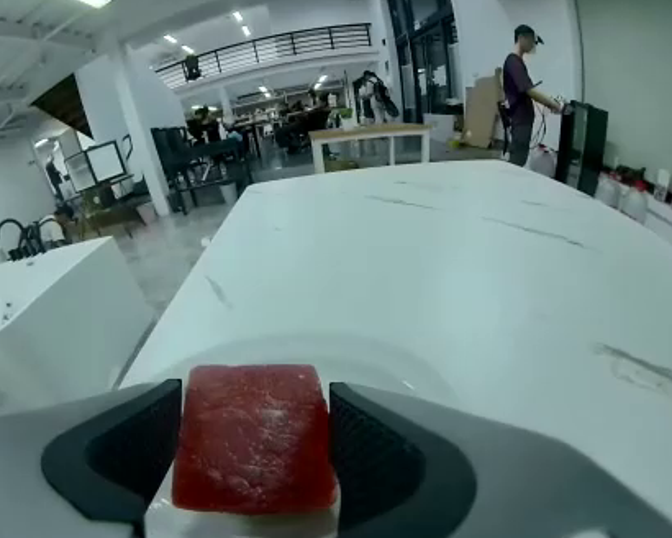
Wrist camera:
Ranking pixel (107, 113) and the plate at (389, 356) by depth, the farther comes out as pixel (107, 113).
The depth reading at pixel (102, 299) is 85 cm.
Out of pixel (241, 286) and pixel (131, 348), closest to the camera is pixel (241, 286).
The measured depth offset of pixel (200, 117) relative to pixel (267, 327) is 299 cm.
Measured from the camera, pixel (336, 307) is 20 cm away.
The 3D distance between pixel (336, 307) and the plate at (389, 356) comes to 6 cm.
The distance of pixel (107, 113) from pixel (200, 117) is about 162 cm.
